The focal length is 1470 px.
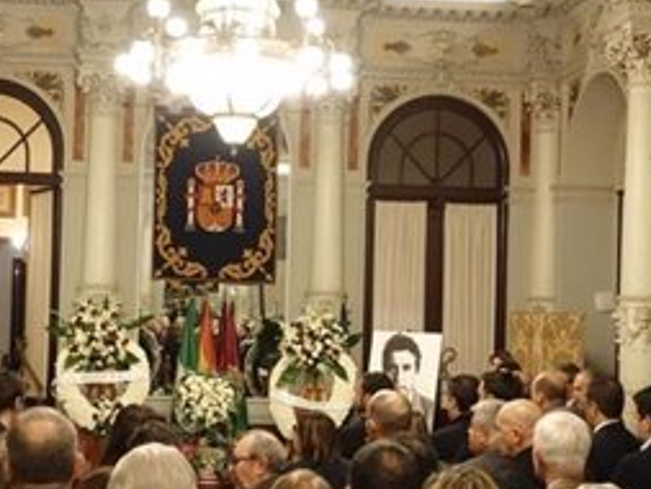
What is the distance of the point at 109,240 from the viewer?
55.6 feet

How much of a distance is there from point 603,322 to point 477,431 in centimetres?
1012

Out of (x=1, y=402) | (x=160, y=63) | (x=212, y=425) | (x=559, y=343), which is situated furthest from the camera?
(x=559, y=343)

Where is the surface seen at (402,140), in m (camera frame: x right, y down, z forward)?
(0.93, -1.27, 18.01)

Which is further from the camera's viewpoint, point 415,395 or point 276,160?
point 276,160

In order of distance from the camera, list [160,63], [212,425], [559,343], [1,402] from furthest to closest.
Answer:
[559,343]
[160,63]
[212,425]
[1,402]

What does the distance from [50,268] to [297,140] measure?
3.31 meters

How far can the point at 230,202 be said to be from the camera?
17496 mm

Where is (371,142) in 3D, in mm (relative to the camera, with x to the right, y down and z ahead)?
(552, -1221, 17789)

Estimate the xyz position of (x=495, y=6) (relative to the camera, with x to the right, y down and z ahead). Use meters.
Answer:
(1.99, -2.79, 17.48)

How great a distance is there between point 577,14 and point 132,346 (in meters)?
7.62

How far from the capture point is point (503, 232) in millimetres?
17917

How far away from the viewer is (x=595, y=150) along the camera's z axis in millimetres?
17229

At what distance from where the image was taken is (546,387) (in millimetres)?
7910

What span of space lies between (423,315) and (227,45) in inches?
348

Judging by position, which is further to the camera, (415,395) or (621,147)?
(621,147)

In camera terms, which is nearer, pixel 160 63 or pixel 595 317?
pixel 160 63

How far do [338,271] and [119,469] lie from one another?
14157mm

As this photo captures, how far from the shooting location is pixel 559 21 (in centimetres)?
1724

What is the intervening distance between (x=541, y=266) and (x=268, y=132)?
361cm

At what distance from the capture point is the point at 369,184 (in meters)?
17.8

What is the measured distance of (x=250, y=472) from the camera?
17.8ft

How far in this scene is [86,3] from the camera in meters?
16.9
